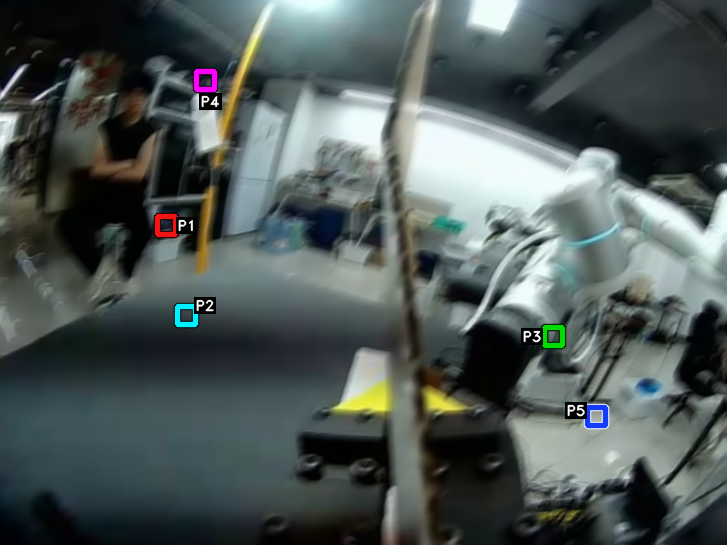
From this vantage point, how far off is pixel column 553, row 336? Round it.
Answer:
0.3 meters.
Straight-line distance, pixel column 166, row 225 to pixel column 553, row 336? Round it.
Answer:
3.4 meters.
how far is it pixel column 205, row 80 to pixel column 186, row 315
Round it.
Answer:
3.4 meters.
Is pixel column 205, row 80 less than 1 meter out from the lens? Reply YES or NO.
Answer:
NO.
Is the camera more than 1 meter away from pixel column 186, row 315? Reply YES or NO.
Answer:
NO.
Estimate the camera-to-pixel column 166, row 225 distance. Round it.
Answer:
2.7 meters.
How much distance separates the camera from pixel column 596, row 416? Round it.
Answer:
1.5 meters.
